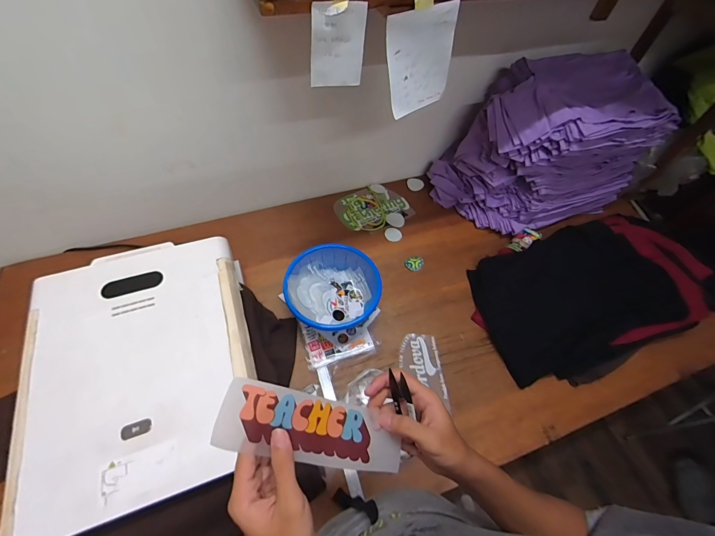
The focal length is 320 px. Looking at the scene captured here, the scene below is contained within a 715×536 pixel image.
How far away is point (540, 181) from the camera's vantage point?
0.92 metres

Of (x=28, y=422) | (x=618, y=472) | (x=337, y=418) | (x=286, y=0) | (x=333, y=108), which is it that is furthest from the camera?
(x=618, y=472)

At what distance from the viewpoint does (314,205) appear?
3.823ft

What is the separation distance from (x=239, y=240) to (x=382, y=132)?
23.28 inches

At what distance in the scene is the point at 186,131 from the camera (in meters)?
0.96

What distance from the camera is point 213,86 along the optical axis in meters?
0.92

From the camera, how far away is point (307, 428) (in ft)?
1.06

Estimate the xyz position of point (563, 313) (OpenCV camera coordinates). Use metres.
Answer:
(0.564, 0.124, 0.888)

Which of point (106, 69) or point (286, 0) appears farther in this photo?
point (106, 69)

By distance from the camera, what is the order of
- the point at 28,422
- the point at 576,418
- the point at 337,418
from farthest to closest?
the point at 576,418 > the point at 28,422 > the point at 337,418

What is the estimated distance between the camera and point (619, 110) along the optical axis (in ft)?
2.73

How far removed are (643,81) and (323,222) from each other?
1010mm

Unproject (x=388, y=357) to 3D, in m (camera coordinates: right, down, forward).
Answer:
(0.078, 0.228, 0.822)

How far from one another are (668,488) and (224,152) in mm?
2160

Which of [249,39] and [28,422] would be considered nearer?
[28,422]

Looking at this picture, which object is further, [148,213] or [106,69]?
[148,213]

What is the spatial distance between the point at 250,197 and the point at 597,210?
1229 mm

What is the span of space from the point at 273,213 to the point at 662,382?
1249mm

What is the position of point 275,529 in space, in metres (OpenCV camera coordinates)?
(-0.071, 0.225, 0.279)

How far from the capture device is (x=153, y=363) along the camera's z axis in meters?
0.63

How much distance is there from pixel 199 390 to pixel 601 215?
1367 mm

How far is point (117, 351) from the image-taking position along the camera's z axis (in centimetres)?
63.4

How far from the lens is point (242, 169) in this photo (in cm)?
107.5
